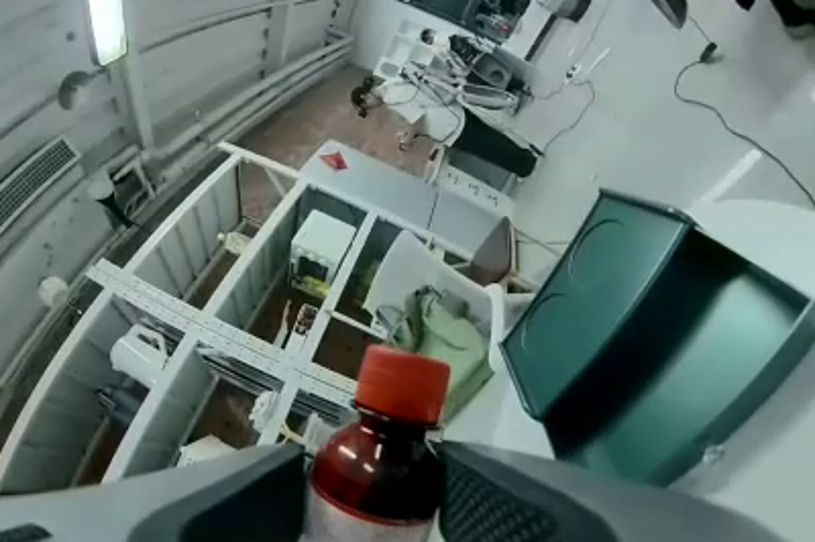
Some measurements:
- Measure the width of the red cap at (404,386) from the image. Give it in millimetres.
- 20 mm.
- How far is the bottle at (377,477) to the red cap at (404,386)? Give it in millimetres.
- 30 mm.
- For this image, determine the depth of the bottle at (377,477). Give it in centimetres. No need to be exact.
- 9 cm.
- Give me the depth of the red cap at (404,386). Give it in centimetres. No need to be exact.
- 9 cm.
